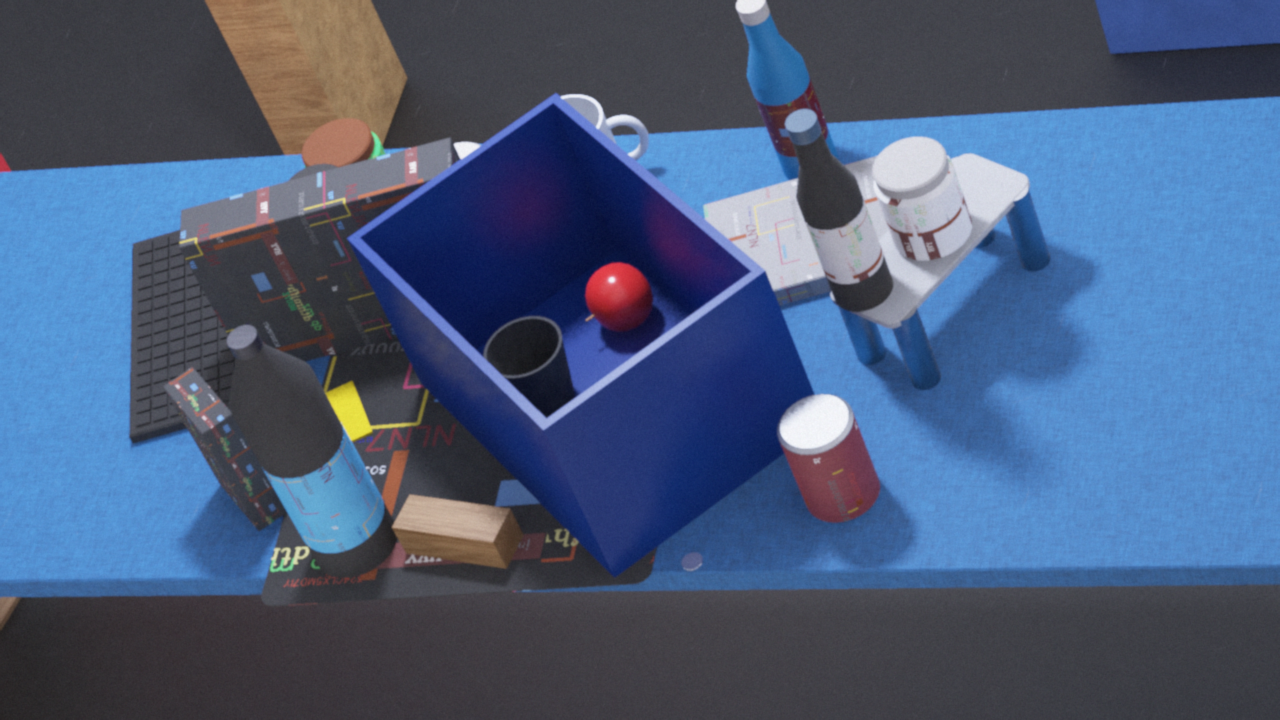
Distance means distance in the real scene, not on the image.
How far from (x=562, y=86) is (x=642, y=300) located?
1.518m

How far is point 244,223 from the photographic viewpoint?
3720 millimetres

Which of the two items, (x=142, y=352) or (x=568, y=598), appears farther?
(x=568, y=598)

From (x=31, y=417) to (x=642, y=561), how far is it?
2.574 feet

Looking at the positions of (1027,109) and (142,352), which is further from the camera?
(1027,109)

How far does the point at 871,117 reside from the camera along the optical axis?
194.34 inches

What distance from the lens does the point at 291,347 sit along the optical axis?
3.836 m

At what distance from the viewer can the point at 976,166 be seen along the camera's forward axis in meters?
3.601

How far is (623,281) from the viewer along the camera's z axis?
12.104 ft

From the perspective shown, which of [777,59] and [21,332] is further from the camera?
[21,332]

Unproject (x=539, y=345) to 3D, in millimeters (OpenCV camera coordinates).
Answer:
(-102, -15, 3691)

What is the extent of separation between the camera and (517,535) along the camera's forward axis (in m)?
3.578

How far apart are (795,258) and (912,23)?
1.400m

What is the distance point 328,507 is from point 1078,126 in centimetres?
86.8

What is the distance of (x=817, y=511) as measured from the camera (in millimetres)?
3472

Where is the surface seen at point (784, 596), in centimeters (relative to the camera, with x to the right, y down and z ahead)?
(17.5, 28.6, 440.8)

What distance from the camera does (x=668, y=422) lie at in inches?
135.75
